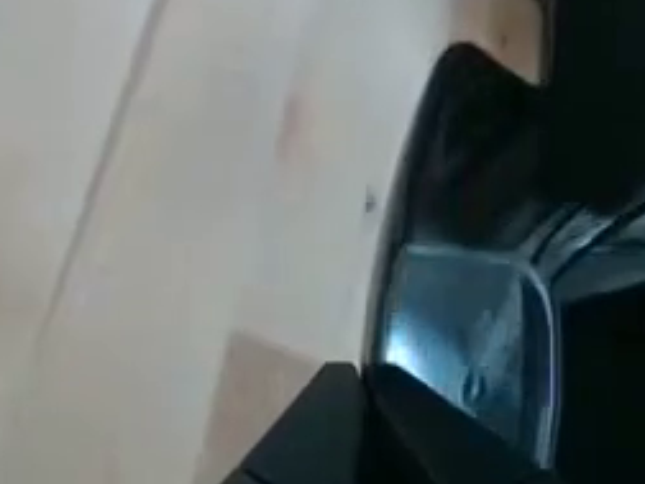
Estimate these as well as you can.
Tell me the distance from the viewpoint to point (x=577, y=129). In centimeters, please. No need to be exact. About 11 cm.
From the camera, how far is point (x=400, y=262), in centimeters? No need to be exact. About 12 cm.
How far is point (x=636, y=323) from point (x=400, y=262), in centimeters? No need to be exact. About 5 cm.
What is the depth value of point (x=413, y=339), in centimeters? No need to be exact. About 12 cm.
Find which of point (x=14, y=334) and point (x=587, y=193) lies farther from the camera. Point (x=14, y=334).
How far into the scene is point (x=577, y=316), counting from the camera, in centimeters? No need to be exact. About 13 cm.
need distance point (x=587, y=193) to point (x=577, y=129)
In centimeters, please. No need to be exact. About 1 cm.
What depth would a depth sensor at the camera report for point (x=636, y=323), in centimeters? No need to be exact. About 14 cm.
